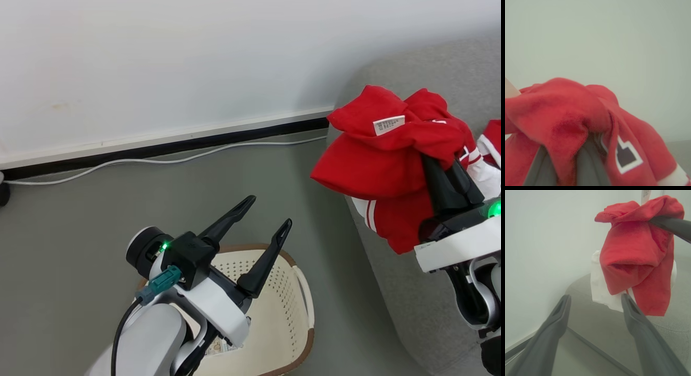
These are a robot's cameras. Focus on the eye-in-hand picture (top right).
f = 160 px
**From where this photo was taken, how far away is point <673, 37>, in cm? Leave out the unit.**
57

**Depth estimate for point <555, 50>, please. Report lengths in cm. Leave out the unit.**
57

**Is the camera more than 30 centimetres away from point <519, 73>?**
Yes.

**How far does point <654, 10> lie from the point of view of this shot, in cm? Leave out the unit.**
54

**I'd like to know the distance between point <519, 73> and point <654, 10>. Report lengths in cm. Leave out the unit.**
51

